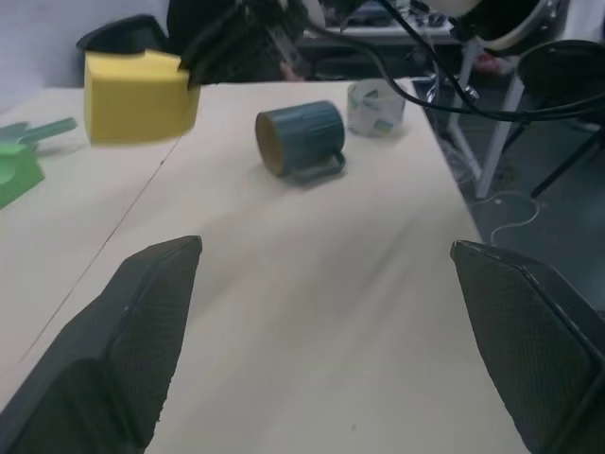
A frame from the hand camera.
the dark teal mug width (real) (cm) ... 11.0
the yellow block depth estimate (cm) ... 26.5
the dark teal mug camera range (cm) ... 44.9
